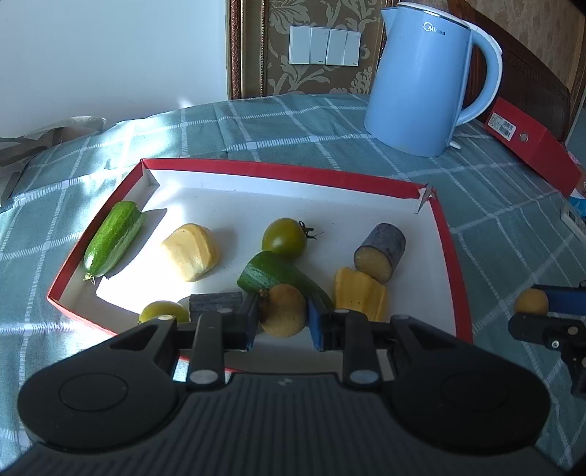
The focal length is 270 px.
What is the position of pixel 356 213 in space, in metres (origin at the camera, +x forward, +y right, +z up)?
(0.265, 0.072, 0.019)

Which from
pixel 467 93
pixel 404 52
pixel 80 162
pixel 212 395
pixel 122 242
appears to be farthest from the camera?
pixel 467 93

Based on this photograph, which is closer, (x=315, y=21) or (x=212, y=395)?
(x=212, y=395)

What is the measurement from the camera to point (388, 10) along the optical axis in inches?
11.03

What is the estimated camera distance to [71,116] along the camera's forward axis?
430mm

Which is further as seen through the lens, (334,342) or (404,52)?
(404,52)

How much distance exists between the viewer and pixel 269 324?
0.454ft

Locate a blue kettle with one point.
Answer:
[420,77]

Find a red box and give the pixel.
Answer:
(531, 146)

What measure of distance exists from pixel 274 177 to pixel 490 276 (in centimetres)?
25.3

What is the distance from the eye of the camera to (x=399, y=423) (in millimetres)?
43

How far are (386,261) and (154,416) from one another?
182mm

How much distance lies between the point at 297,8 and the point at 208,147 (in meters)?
0.37

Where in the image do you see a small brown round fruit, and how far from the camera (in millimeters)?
[283,310], 137 millimeters

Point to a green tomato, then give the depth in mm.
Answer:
(283, 237), 206 mm

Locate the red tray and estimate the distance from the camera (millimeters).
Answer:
[278,171], 266 millimeters

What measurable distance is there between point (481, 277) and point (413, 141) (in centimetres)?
23.1

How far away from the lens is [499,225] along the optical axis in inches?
10.92

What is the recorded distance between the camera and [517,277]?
224 millimetres

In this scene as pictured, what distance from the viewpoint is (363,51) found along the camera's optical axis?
527mm

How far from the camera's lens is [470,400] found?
0.04 meters

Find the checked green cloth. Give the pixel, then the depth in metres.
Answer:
(293, 123), 0.407 metres

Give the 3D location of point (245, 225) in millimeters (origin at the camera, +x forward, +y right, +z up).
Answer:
(249, -35, 6)
